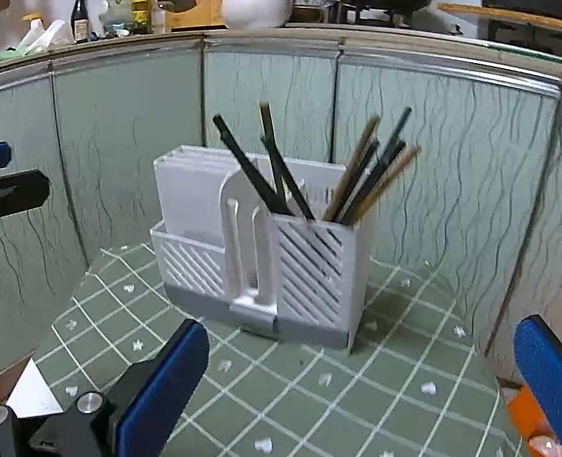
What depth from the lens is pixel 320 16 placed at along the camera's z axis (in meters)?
1.048

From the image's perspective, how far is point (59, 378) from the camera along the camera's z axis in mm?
357

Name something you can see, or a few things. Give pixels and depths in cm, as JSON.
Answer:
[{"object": "green checked tablecloth", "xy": [313, 417], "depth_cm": 32.7}]

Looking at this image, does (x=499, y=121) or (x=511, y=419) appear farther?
(x=499, y=121)

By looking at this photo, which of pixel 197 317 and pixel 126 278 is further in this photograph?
pixel 126 278

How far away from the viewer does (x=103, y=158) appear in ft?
2.860

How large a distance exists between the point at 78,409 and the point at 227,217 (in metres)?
0.298

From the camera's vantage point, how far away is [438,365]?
1.213 feet

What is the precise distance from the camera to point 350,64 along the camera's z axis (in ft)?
2.337

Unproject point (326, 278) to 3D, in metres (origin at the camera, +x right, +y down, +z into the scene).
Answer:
(0.041, 0.046, 0.348)

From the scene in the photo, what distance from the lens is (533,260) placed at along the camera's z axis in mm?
593

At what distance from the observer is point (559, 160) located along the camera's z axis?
500 mm

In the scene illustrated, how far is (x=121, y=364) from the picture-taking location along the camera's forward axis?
1.254 feet

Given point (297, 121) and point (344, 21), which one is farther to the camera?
point (344, 21)

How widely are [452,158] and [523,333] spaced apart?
62.6cm

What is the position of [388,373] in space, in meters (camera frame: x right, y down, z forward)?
(0.108, 0.155, 0.369)

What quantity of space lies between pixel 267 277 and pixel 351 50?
538 mm

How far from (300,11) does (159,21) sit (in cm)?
59.1
